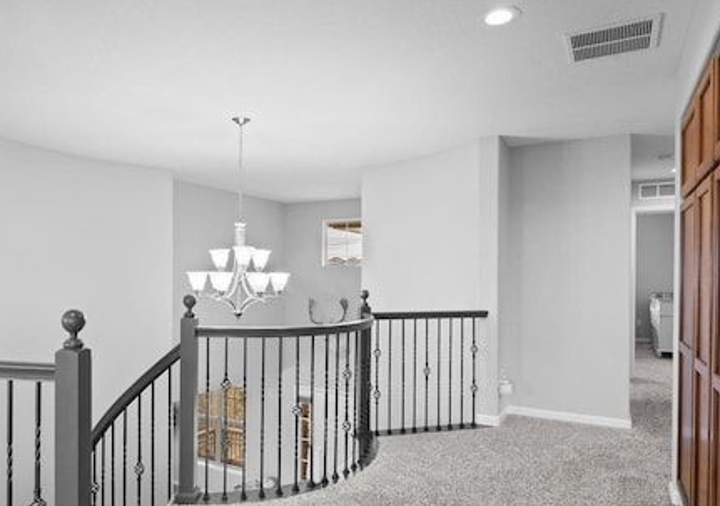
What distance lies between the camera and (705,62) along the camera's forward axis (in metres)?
2.48

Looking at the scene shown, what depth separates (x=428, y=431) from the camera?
4383mm

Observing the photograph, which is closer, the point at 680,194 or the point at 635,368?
the point at 680,194

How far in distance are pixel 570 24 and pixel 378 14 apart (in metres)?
0.97

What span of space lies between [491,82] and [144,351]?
439cm

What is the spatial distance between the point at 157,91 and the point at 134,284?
9.17 feet

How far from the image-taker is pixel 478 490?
311cm

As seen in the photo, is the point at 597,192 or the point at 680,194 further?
the point at 597,192

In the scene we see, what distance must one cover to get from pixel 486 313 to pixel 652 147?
2231mm

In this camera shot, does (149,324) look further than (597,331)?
Yes

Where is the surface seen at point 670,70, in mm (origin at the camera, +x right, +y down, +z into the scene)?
(1839, -1070, 3523)

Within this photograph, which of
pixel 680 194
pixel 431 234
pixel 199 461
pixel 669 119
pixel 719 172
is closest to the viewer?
pixel 719 172

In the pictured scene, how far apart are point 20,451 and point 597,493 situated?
457 centimetres

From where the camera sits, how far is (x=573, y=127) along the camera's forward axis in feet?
15.3

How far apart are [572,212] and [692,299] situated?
8.33 feet

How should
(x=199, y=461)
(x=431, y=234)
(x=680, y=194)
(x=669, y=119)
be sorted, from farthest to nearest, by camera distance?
1. (x=199, y=461)
2. (x=431, y=234)
3. (x=669, y=119)
4. (x=680, y=194)

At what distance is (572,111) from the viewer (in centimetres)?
422

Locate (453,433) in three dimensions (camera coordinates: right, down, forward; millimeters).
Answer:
(747, 1469, 4368)

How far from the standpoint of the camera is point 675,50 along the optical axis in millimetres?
3233

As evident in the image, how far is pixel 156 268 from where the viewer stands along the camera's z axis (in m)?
5.95

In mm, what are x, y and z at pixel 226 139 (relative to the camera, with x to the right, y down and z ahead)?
(-1203, -1000, 4850)

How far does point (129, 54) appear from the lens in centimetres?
302

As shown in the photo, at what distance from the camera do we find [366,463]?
3.48 meters
